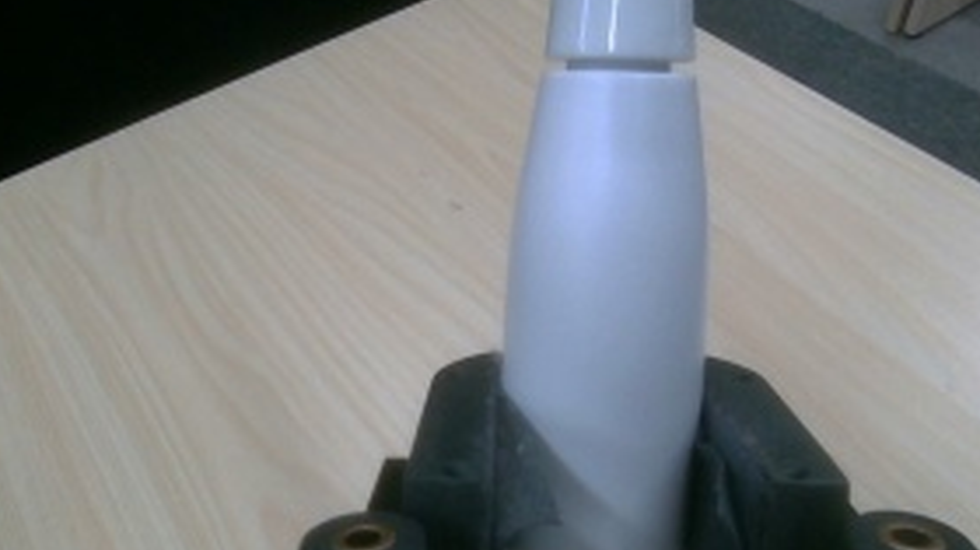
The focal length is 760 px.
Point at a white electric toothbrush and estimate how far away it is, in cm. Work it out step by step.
Pixel: (607, 289)
Edge pixels: (505, 362), (700, 366)
Apparent size = √((700 - 505)² + (366 - 362)²) = 195 px
Real size ≈ 2.3 cm
Depth = focal length × real size / apparent size = 760 × 2.3 / 195 = 9.0 cm
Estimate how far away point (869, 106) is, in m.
1.45
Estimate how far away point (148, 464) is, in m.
0.30
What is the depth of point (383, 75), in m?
0.45
